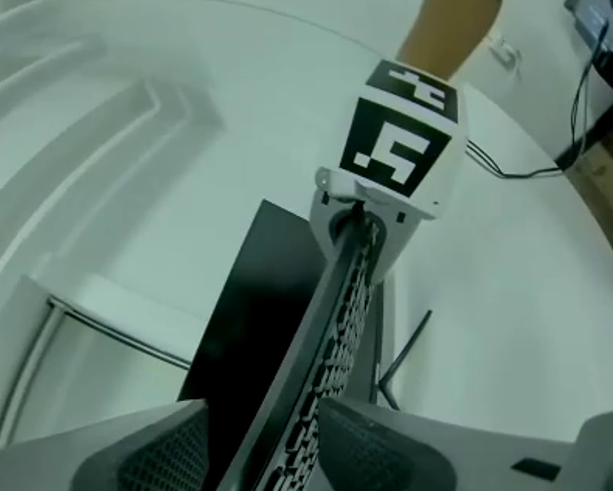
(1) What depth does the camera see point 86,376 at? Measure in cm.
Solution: That's 46.3cm.
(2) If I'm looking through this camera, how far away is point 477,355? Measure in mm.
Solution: 379mm or so.
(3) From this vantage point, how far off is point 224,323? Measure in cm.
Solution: About 36.3cm.
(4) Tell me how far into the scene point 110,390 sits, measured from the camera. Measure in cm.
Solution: Point 110,390 sits about 47.7cm away.
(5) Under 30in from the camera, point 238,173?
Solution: no
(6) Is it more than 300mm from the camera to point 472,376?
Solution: yes
